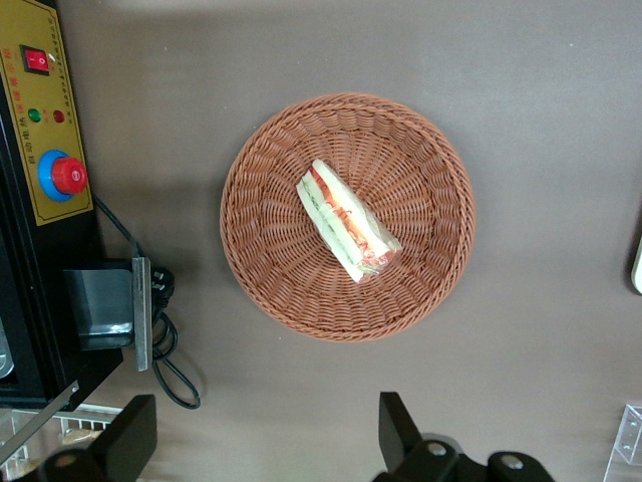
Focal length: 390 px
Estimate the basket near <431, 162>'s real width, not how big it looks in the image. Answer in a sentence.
The width of the basket near <431, 162> is 29.0 centimeters.
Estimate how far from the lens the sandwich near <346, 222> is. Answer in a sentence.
Along the camera's viewing axis, the sandwich near <346, 222> is 40.1 centimeters out.
